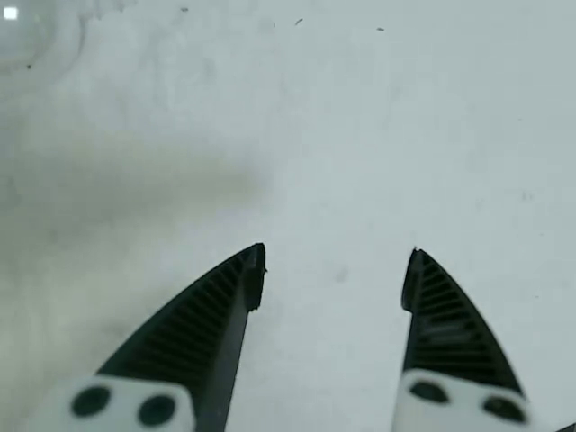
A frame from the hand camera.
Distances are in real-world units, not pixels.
measured distance the spot at 49,34 to the spot at 360,99 ... 12 centimeters
sensor-to-spot at 561,264 distance ... 25 centimeters
the spot at 360,99 depth ... 18 centimeters
farther item, the spot at 417,15 vs the spot at 158,196 ... the spot at 417,15
